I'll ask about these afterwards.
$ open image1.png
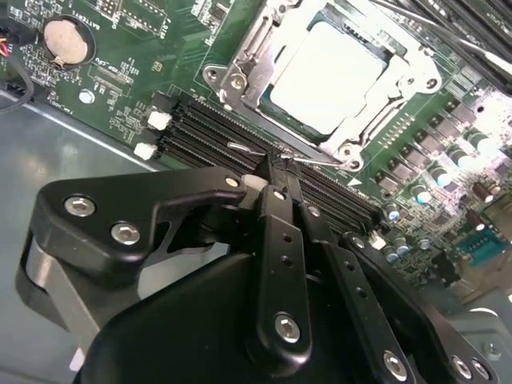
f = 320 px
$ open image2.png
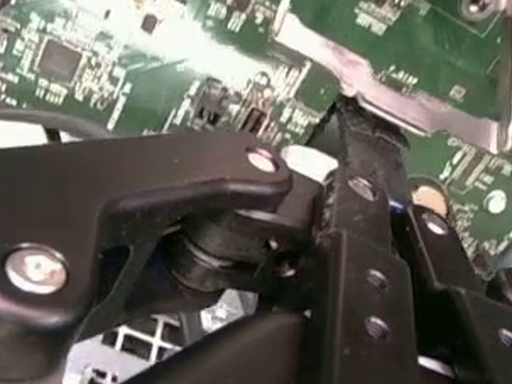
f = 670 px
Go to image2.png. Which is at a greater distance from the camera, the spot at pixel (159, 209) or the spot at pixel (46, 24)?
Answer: The spot at pixel (46, 24).
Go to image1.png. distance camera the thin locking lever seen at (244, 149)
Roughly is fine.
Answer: 0.18 metres.
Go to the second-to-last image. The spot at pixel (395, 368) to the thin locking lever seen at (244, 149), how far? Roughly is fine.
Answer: 0.13 metres.
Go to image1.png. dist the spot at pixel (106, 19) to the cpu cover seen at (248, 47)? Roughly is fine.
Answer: 0.07 metres.
